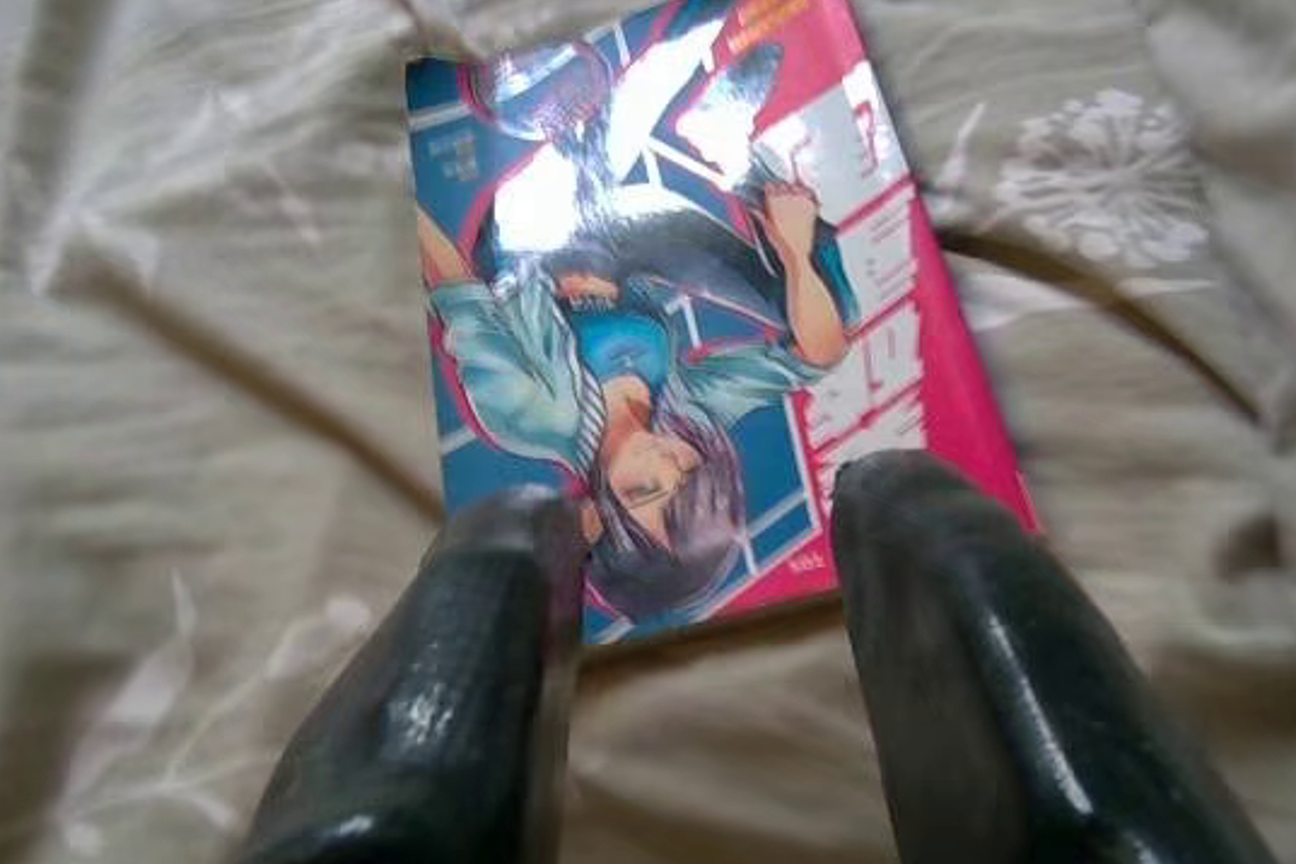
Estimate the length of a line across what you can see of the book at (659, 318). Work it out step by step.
Physical size ≈ 15.1 cm
Opposite edges: (432, 380), (932, 244)
Size in pixels = √((932 − 432)² + (380 − 244)²) = 518 px
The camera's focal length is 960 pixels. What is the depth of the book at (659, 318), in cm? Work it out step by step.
Depth = focal length × physical size / size in pixels = 960 × 15.1 / 518 = 28.0 cm
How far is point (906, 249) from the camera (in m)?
0.27
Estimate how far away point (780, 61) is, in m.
0.31
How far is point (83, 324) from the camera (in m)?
0.35
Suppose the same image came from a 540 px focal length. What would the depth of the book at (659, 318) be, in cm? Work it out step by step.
Depth = focal length × physical size / size in pixels = 540 × 15.1 / 518 = 15.7 cm
